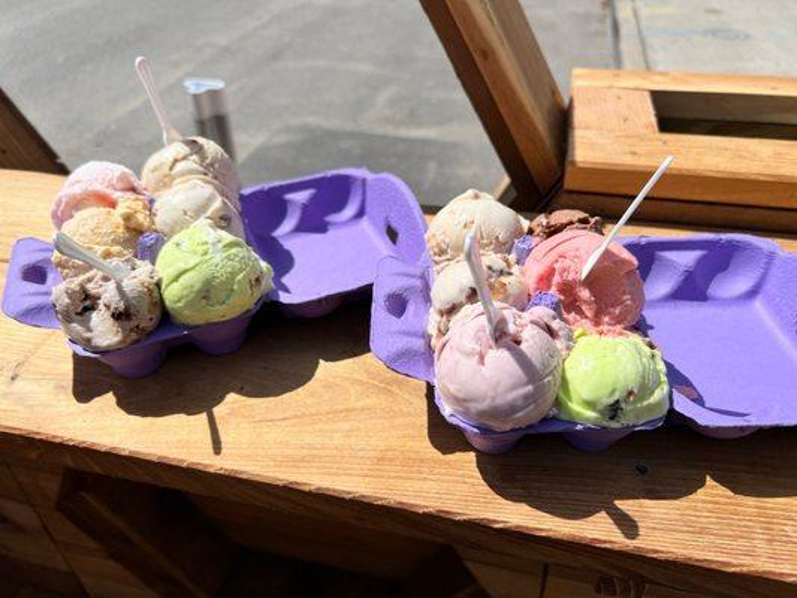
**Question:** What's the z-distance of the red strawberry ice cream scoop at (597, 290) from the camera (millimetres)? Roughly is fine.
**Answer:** 470 mm

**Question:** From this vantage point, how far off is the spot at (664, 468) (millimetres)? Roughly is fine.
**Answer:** 455 mm

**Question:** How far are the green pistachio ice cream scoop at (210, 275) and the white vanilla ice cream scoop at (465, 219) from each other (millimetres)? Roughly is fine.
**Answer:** 130 mm

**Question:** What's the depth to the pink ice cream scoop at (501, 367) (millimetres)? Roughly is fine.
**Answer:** 419 mm

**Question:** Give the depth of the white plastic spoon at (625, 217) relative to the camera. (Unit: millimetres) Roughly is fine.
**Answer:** 443 mm

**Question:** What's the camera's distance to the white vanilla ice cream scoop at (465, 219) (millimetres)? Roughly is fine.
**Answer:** 495 mm

